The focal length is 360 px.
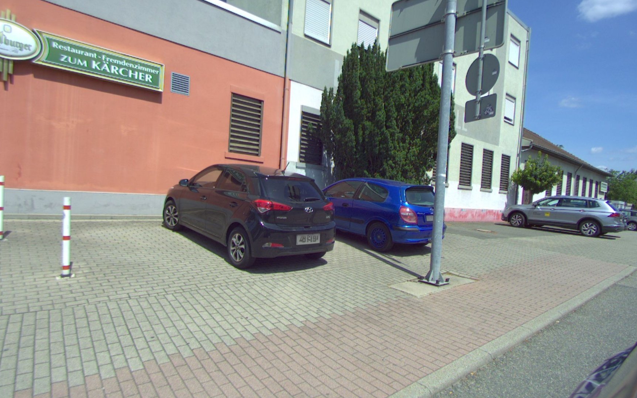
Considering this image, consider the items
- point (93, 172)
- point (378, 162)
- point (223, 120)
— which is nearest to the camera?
point (93, 172)

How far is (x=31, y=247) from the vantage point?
5024mm

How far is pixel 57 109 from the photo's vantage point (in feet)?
22.7

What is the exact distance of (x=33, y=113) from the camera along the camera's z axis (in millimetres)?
6695

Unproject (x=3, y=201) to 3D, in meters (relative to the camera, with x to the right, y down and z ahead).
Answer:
(-5.75, 0.05, 6.41)

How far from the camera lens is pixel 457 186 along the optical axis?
17.8 meters

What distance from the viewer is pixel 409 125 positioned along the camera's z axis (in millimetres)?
10058

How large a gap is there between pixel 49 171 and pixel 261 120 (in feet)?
16.8

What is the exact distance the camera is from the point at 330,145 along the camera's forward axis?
35.7 feet

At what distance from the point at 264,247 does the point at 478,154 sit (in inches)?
664

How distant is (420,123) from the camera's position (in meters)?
10.2

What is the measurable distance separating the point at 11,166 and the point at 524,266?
979 centimetres

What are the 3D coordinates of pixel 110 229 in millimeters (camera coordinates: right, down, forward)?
(-3819, 544, 6520)

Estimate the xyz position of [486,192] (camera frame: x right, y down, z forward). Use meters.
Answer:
(9.04, -0.35, 20.05)

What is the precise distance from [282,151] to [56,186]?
5.55 metres

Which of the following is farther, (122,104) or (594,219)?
(594,219)

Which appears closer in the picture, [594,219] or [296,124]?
[296,124]

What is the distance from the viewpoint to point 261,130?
33.3 feet

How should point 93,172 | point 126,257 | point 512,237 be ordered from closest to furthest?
1. point 126,257
2. point 93,172
3. point 512,237

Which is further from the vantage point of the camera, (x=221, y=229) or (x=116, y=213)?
(x=116, y=213)

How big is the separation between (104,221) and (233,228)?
3.32 metres

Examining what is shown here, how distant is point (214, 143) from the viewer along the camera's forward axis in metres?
9.21

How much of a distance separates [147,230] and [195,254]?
1752 millimetres
